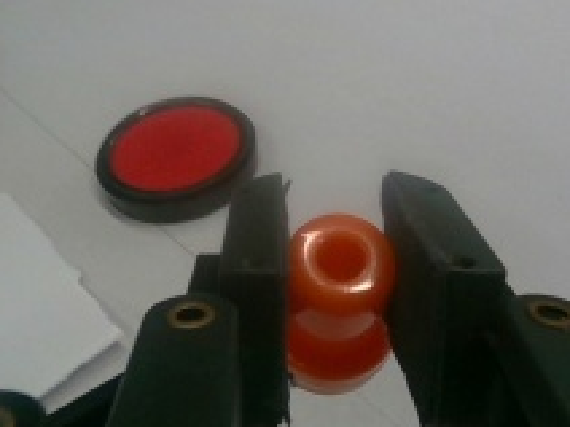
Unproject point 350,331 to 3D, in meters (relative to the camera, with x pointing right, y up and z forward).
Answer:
(0.010, -0.019, 0.093)

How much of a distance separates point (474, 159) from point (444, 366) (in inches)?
7.16

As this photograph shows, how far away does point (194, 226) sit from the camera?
0.233m

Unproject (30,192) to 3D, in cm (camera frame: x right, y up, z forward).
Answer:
(-11.3, 1.0, 25.9)

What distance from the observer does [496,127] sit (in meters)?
0.255

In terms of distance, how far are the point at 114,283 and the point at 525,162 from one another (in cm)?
17.0

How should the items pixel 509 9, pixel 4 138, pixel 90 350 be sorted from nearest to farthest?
pixel 90 350 < pixel 4 138 < pixel 509 9

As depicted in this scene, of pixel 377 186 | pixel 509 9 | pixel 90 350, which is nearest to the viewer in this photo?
pixel 90 350

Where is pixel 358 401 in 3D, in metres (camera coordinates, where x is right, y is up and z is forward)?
(0.022, -0.056, 0.178)

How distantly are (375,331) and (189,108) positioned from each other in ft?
0.636

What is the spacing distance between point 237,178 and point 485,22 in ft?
0.581

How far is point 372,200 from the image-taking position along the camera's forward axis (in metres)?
0.234

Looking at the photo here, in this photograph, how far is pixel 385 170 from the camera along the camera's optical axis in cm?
24.4

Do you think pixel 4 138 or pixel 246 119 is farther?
pixel 4 138

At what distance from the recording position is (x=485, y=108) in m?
0.265

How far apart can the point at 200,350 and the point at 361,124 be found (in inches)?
8.44

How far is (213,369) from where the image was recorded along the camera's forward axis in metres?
0.061

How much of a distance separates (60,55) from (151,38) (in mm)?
54

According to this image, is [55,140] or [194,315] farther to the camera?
[55,140]

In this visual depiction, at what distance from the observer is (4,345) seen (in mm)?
203

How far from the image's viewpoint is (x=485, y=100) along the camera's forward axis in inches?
10.59

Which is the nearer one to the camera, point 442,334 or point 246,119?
point 442,334

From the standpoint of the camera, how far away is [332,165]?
0.250 metres
